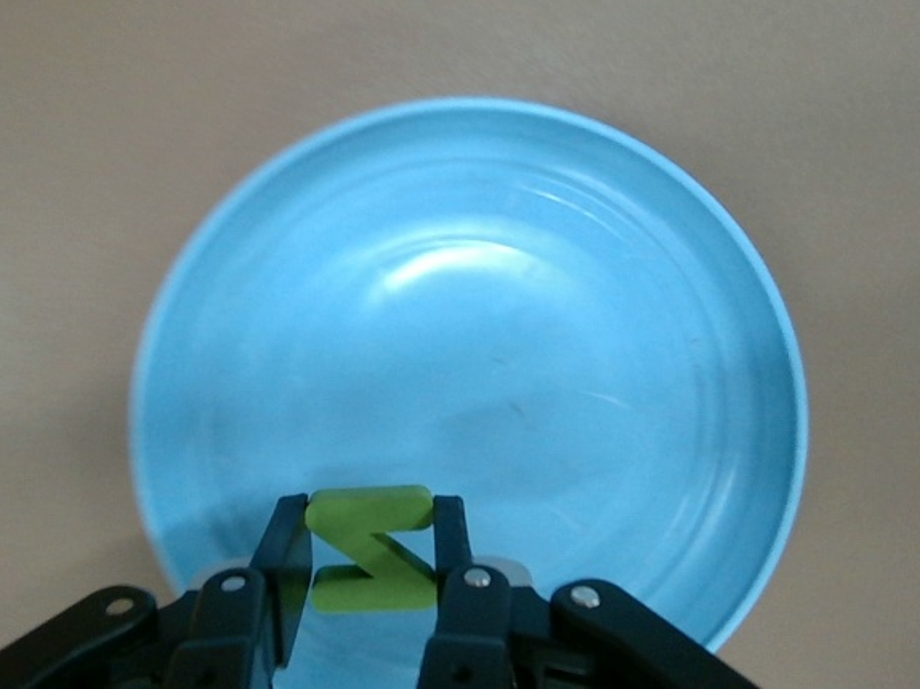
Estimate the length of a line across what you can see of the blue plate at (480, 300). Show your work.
Real span ≈ 18.9 cm
Edge pixels: (150, 322), (804, 396)
Apparent span = √((804 - 150)² + (396 - 322)²) = 658 px
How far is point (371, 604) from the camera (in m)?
0.157
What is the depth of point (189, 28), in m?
0.196
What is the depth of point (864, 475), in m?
0.204
